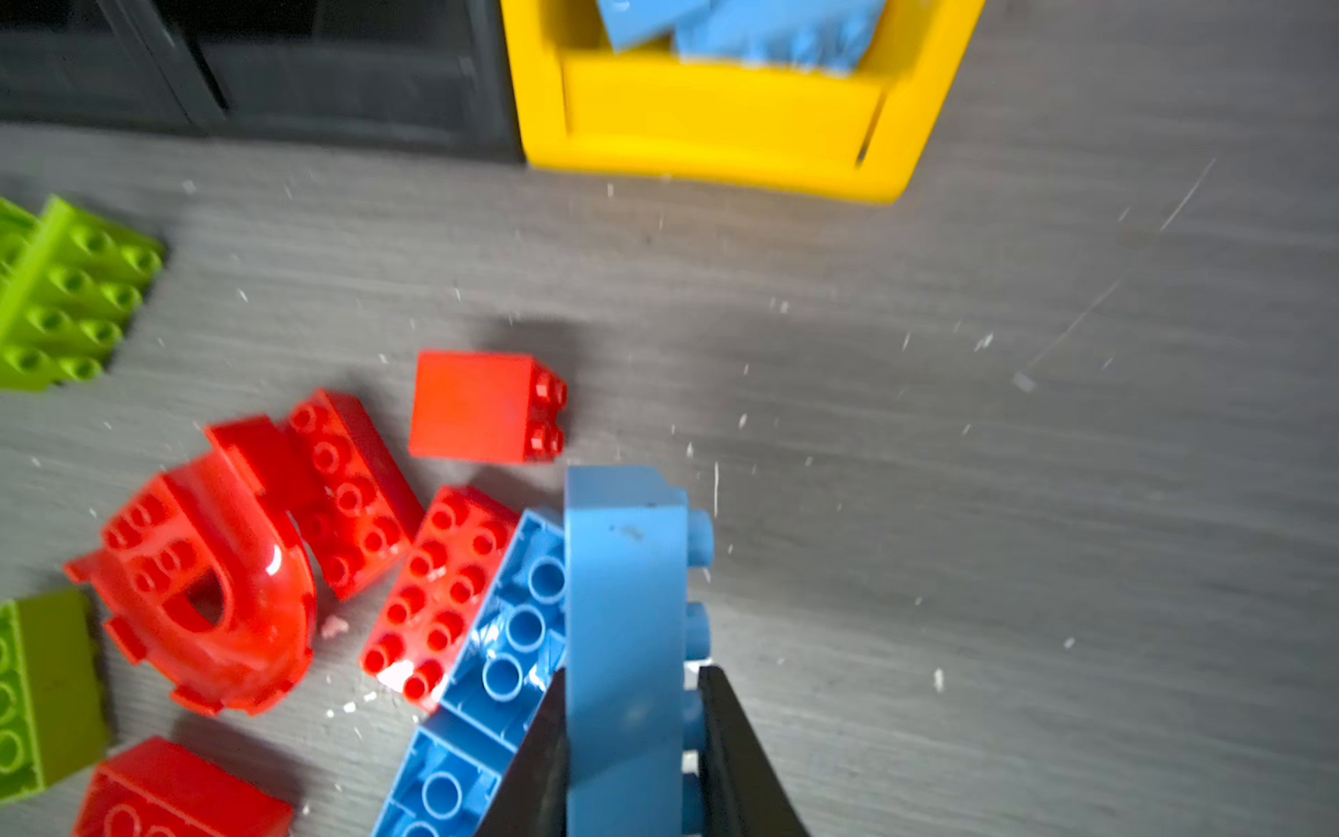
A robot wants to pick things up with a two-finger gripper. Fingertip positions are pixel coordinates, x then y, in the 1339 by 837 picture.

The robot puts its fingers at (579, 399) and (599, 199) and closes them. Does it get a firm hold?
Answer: No

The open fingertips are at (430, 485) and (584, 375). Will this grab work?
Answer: No

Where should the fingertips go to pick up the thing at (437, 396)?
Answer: [[502, 492], [513, 335]]

